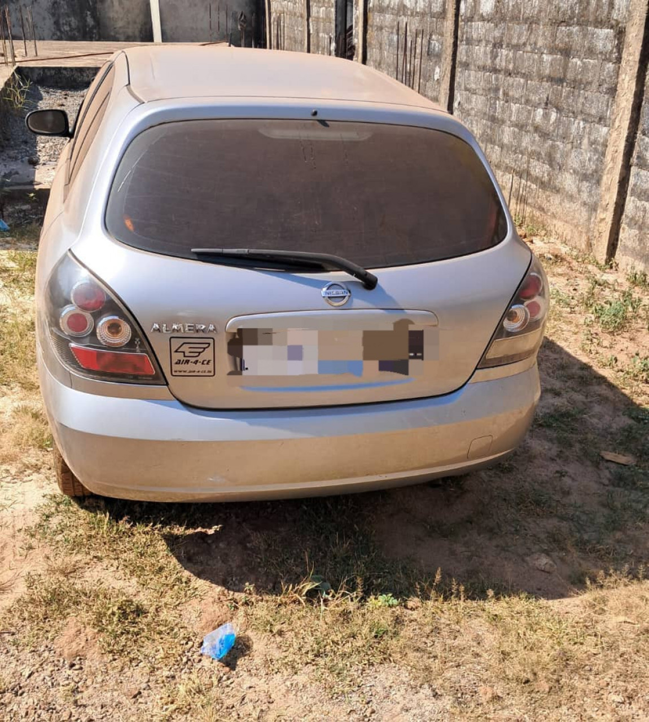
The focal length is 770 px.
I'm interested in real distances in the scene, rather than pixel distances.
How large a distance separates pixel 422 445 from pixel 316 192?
3.06 feet

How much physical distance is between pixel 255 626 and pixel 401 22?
895cm

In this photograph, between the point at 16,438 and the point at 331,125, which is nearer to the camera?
the point at 331,125

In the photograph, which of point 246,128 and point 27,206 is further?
point 27,206

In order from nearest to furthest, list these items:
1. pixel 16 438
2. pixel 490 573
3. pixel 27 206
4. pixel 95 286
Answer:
pixel 95 286, pixel 490 573, pixel 16 438, pixel 27 206

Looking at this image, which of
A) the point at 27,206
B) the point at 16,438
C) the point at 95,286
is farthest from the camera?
the point at 27,206

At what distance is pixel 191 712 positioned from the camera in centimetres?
226

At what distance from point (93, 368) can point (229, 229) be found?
2.00 ft

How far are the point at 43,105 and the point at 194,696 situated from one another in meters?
12.0

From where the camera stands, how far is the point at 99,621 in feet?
8.36

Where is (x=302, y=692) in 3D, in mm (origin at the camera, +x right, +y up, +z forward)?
(-68, -1017, 2348)

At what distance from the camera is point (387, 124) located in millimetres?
2744

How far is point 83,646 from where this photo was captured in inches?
97.1

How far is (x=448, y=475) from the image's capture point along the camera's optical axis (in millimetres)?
2793

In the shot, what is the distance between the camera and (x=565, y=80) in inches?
260

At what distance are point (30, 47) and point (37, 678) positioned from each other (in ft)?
57.0

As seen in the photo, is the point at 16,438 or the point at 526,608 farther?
the point at 16,438

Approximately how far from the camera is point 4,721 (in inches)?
86.6

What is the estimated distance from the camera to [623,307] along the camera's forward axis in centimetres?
539

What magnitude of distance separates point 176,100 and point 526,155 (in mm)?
5389

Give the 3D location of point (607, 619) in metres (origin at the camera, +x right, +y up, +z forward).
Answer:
(1.00, -0.92, 2.71)

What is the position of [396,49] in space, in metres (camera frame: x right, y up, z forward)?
(0.94, 4.09, 10.05)

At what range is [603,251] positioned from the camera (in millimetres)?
6223
